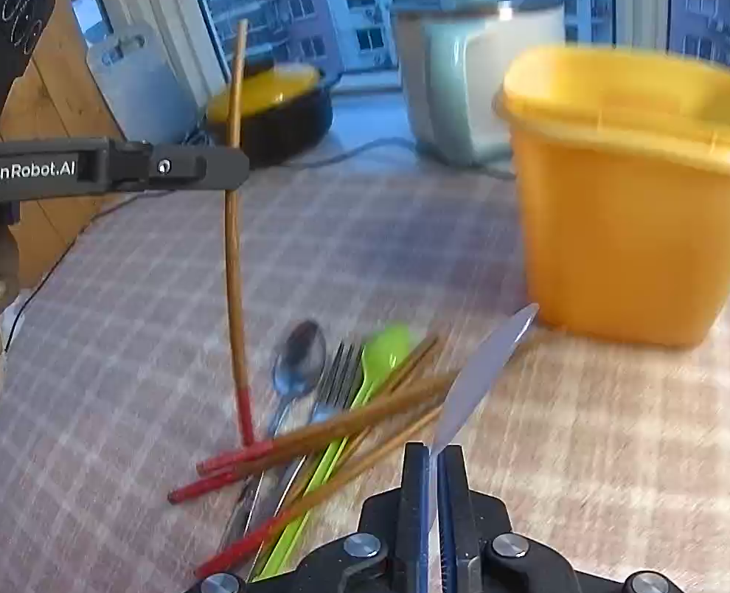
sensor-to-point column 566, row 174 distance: 17.0cm.
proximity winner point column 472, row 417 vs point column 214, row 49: Point column 472, row 417.
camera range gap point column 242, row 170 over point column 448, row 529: 10.2cm.
